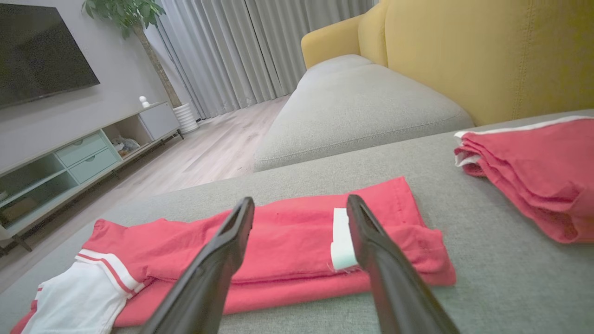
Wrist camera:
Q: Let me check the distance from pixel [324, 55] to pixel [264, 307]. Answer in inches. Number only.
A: 109
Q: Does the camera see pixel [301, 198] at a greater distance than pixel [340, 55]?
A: nope
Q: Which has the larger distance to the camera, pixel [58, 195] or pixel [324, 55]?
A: pixel [324, 55]
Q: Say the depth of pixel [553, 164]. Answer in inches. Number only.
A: 7
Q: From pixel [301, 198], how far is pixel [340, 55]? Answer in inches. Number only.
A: 104
